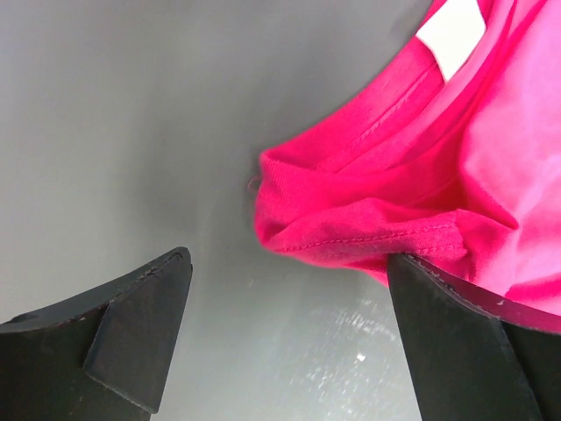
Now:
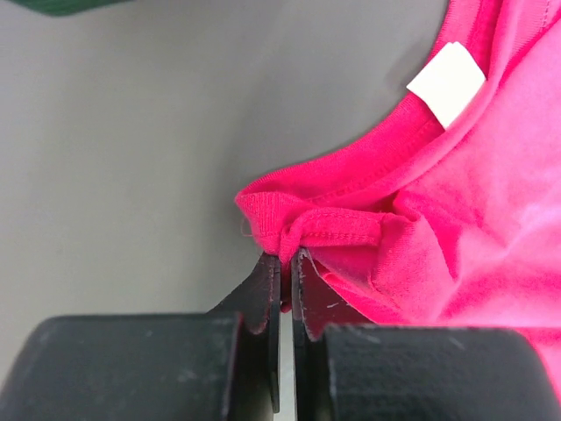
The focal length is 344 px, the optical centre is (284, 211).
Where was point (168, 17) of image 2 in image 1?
out of view
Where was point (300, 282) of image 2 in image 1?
on the gripper
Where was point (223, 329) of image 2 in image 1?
on the gripper
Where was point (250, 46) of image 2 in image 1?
out of view
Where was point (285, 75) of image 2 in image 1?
[309, 26]
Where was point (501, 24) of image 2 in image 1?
out of view
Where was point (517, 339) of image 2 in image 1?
on the gripper
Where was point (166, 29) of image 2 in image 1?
out of view
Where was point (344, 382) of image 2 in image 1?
on the gripper
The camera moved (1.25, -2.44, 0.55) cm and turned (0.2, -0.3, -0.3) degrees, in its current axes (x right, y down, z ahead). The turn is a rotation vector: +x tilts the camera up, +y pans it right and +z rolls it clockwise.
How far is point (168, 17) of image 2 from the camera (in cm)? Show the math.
Match in image 1: out of view, so can't triangulate
Estimated depth: about 14.6 cm
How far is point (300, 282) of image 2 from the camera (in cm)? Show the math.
Match in image 1: it moves with the camera, so can't triangulate
Estimated depth: about 10.1 cm
